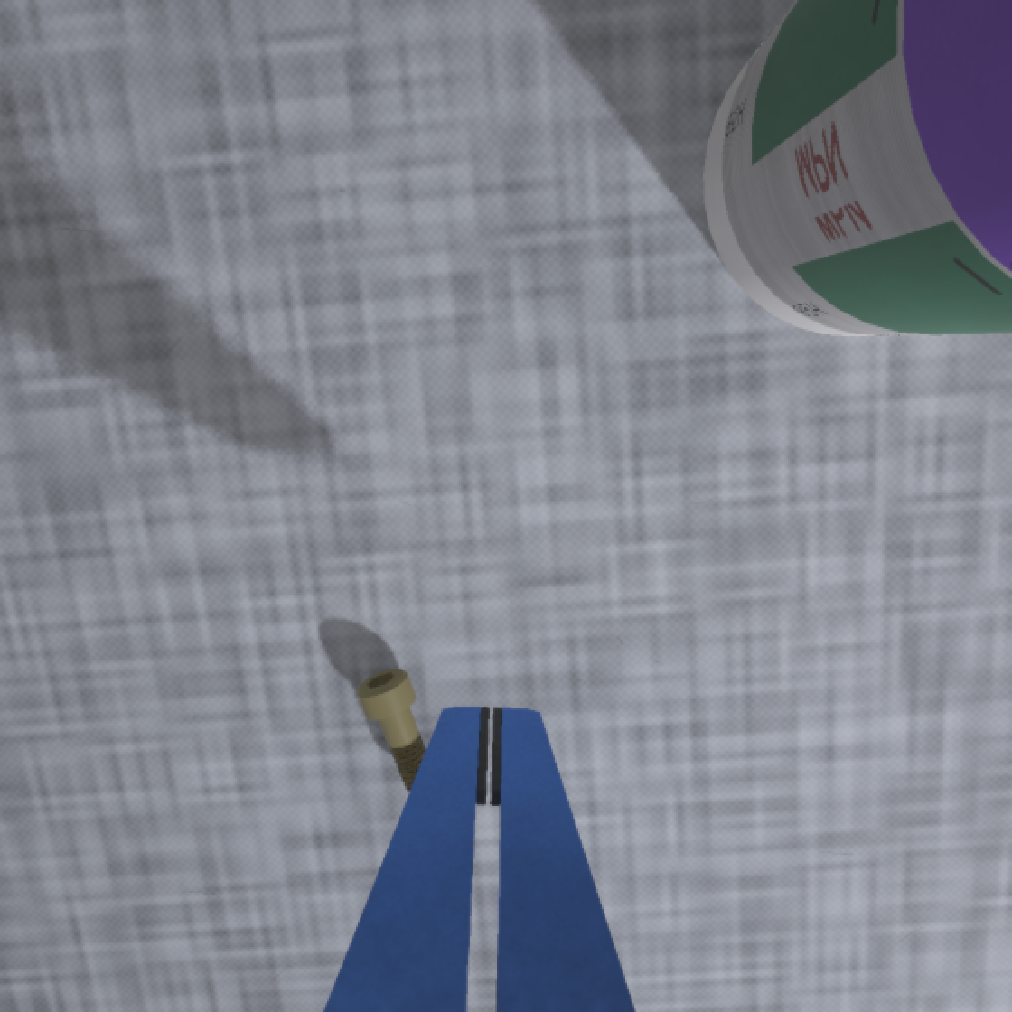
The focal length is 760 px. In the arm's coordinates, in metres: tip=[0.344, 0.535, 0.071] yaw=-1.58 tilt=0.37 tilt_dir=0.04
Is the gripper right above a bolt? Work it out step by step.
Bolt: at (396, 718)
Where the gripper would land: (497, 634)
Error right in the picture ~ -0.022 m
Error up in the picture ~ -0.017 m
Picture right, in the arm's axes = (cos(yaw), sin(yaw)) = (cos(-1.58), sin(-1.58)) = (-0.009, -1.000)
Picture up, in the arm's axes = (-sin(yaw), cos(yaw)) = (1.000, -0.009)
Move = error right * picture right + error up * picture up = -0.022 * (-0.009, -1.000) + (-0.017) * (1.000, -0.009) = (-0.017, 0.022) m
Goal = tip + move = (0.344, 0.535) + (-0.017, 0.022) = (0.327, 0.557) m
Distance to move = sqrt((-0.017)**2 + 0.022**2) = 0.028 m
Lined up (within 0.02 m)? 0.028 >= 0.02, so no
